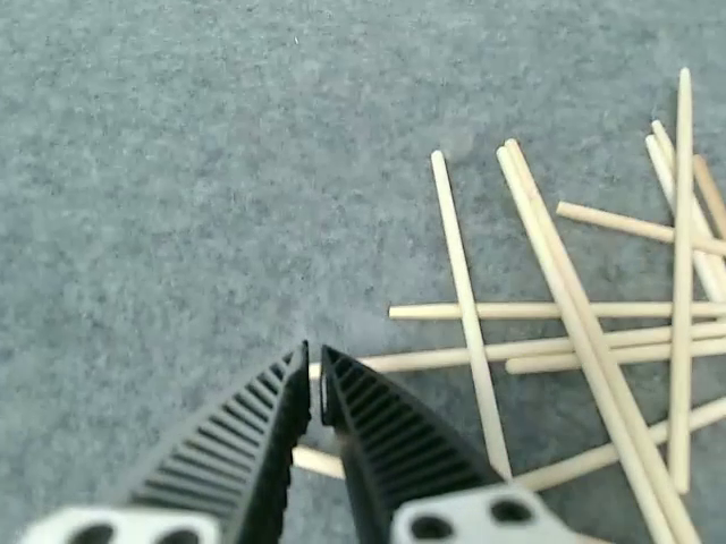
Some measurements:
* **the chopsticks @ x=545, y=307 camera depth:** 18.5 centimetres.
* **real distance the chopsticks @ x=545, y=307 to the surface at x=195, y=141:** 16.2 centimetres.
* **the surface at x=701, y=478 / the surface at x=712, y=295 distance:** 6.8 centimetres.
* **deeper of the surface at x=179, y=64 and the surface at x=712, y=295:** The surface at x=179, y=64.
* **range the surface at x=55, y=73 to the surface at x=179, y=64:** 6.1 centimetres.
* **the surface at x=195, y=141 camera range:** 22.7 centimetres.
* **depth at the surface at x=428, y=377:** 17.4 centimetres.
* **the surface at x=55, y=73 z distance from camera:** 25.1 centimetres.
